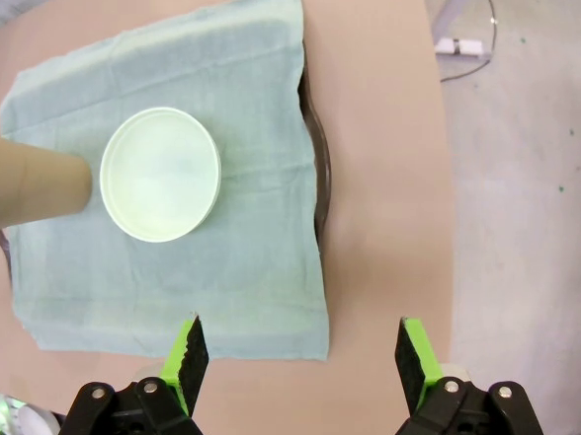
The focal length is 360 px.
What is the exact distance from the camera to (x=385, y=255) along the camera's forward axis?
0.33m

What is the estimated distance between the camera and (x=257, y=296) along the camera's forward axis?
32.5 centimetres

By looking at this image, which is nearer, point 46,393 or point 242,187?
point 242,187

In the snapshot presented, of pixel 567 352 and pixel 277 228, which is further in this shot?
pixel 567 352

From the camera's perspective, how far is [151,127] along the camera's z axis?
0.30m

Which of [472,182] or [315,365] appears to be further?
[472,182]

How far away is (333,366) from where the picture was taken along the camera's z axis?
337 millimetres

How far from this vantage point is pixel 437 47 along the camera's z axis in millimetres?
1099

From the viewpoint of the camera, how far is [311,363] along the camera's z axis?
34.0cm

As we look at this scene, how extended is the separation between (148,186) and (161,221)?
41 mm

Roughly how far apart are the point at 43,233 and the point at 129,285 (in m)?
0.14

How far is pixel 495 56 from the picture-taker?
3.666ft

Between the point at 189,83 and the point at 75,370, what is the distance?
0.38m

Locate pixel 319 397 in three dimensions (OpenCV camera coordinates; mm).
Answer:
(30, 187, 341)

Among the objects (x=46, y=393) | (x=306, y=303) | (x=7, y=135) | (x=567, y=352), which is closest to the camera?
(x=306, y=303)

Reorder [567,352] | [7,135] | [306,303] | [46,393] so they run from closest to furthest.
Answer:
[306,303]
[7,135]
[46,393]
[567,352]

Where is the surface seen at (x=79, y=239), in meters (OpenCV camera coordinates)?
(-0.237, 0.023, 0.355)

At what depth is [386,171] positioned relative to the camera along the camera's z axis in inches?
12.61

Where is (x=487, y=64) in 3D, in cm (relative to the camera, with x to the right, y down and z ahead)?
(73.9, -58.1, 112.5)

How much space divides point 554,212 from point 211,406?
1.37 m

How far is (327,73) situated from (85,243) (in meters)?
0.31

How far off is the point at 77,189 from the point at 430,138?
0.35 metres

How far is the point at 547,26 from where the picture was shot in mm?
1069
